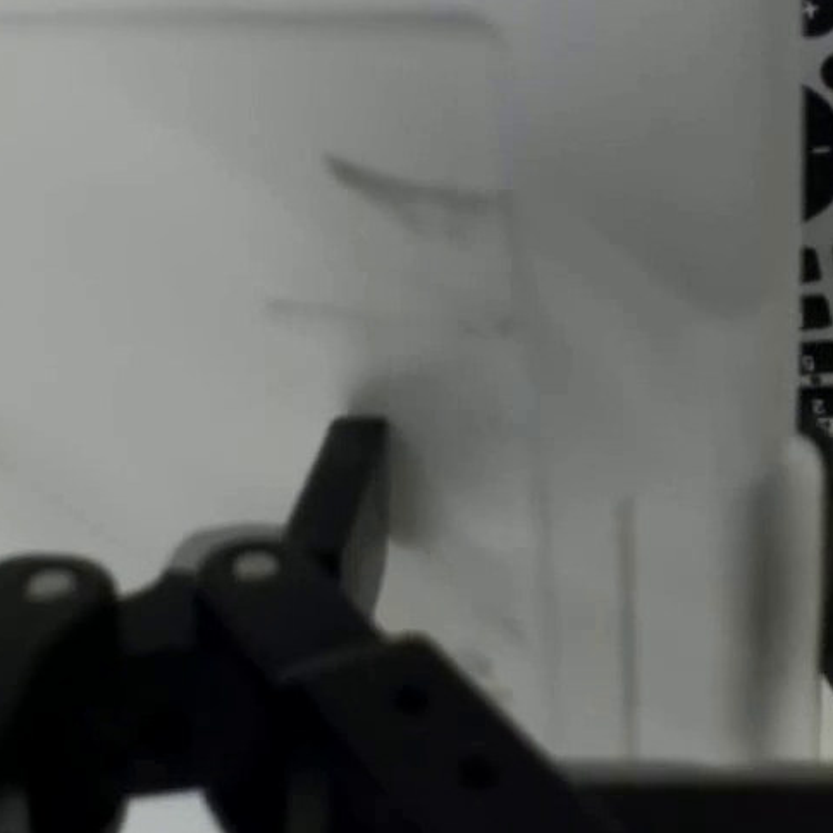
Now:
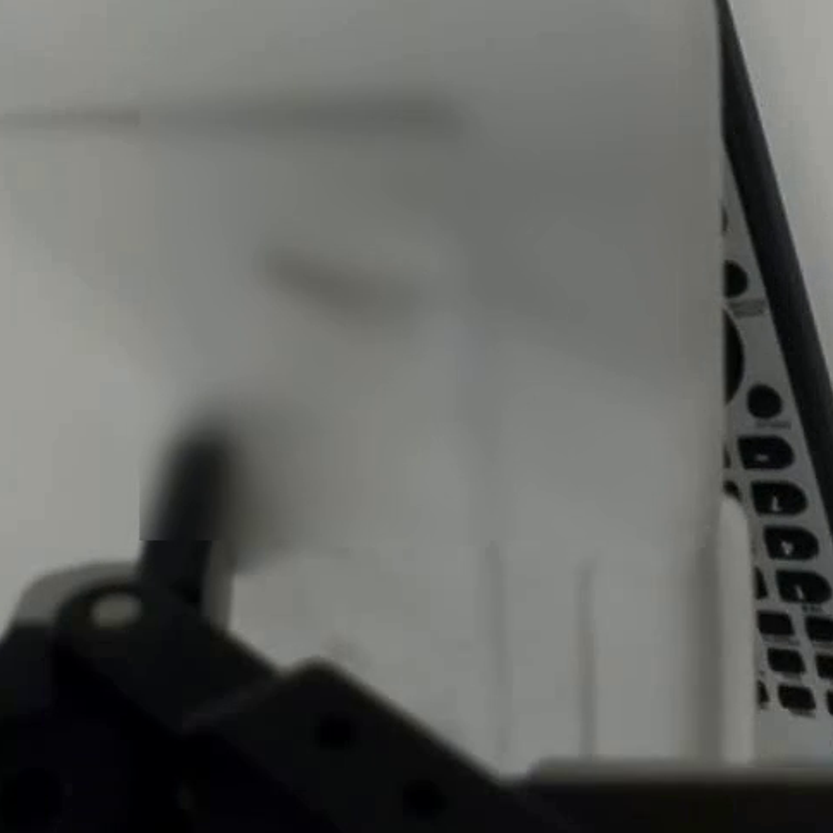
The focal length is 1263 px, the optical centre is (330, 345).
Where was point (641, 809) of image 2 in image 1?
on the gripper
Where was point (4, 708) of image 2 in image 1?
on the gripper
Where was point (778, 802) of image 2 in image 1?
on the gripper
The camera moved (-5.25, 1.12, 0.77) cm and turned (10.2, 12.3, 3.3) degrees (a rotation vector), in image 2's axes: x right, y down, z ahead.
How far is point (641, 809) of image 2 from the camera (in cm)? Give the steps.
In image 1: it moves with the camera, so can't triangulate
Estimated depth ≈ 9.2 cm
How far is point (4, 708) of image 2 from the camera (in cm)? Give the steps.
In image 1: it moves with the camera, so can't triangulate
Estimated depth ≈ 11.1 cm
